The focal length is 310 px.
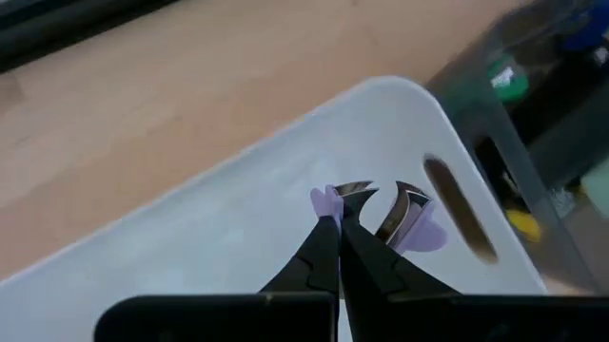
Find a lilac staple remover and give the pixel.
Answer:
(418, 233)

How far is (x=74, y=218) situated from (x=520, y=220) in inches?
10.32

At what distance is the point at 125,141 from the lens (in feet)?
0.579

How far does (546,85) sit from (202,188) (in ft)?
0.731

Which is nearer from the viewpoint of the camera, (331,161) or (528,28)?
(331,161)

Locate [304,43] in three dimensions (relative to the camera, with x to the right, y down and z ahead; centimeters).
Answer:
(-0.2, -8.5, 19.8)

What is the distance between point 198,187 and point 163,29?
9.8 cm

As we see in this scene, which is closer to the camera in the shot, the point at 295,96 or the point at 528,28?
the point at 295,96

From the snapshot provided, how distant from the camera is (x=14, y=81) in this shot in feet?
0.558

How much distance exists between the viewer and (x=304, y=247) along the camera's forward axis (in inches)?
3.16

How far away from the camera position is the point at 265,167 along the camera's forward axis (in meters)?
0.187

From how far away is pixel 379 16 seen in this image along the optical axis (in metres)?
0.208

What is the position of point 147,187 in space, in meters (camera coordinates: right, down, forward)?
(-0.092, 0.008, 0.176)

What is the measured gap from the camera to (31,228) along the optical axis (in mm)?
165

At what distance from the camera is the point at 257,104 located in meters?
0.190

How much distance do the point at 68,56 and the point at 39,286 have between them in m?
0.129

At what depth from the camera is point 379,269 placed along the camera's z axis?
68 millimetres
